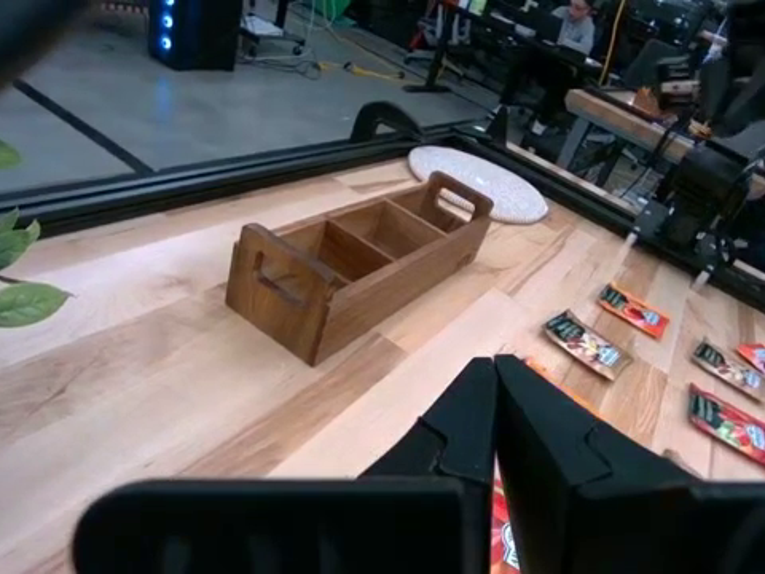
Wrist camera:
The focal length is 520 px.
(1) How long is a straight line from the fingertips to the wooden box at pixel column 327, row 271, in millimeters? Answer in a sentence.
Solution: The wooden box is located 206 millimeters from the end effector's fingertips.
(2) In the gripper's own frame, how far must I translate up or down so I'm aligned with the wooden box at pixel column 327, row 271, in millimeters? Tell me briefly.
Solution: It's 35 millimeters down.
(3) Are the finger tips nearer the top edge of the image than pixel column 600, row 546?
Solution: Yes.
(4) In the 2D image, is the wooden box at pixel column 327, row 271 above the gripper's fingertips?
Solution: Yes.
